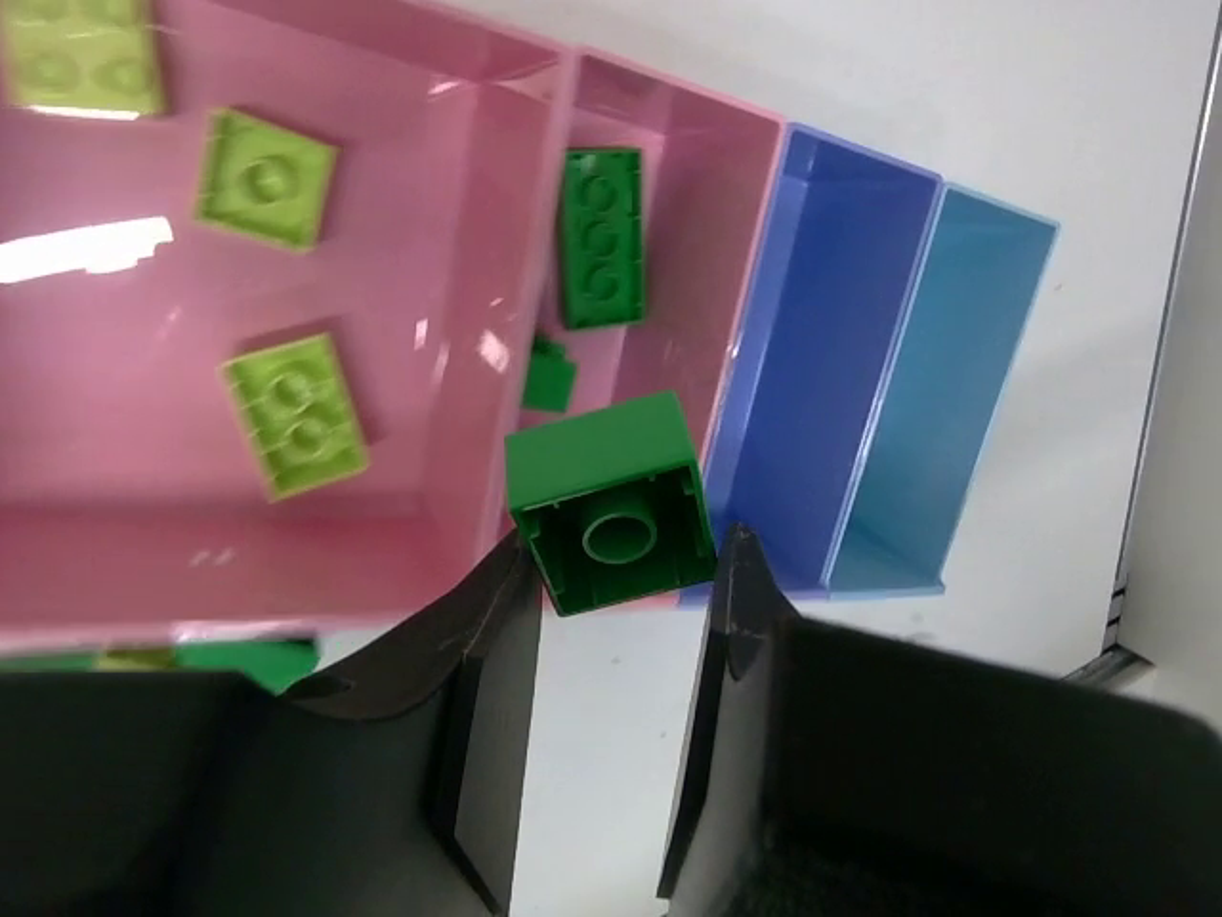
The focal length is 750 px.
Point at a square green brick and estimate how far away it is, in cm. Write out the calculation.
Position in the image: (291, 392)
Opposite edges: (274, 349), (320, 487)
Span in the image = sqrt((320 - 274)^2 + (487 - 349)^2) = 145 px
True span ≈ 4.6 cm
Depth = focal length * true span / span in the image = 750 * 4.6 / 145 = 23.8 cm
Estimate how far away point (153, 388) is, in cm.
23.6
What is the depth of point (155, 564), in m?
0.218
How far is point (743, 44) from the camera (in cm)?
29.3
